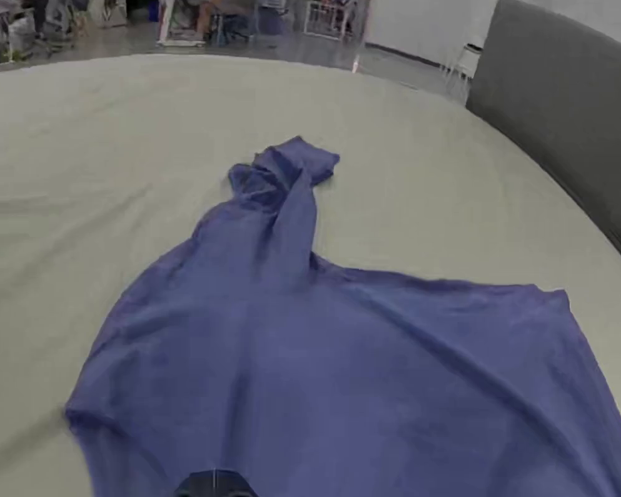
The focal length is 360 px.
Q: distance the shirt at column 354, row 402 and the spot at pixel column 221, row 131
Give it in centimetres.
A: Roughly 46.6 cm in a straight line.
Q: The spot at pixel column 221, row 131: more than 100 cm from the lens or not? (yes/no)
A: No.
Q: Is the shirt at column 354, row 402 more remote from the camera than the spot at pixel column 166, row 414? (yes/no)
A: Yes.
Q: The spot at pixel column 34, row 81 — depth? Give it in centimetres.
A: Close to 72.2 cm.
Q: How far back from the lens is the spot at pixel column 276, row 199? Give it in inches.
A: I'd say 16.2 in.
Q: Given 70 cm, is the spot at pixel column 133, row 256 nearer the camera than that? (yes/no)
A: Yes.
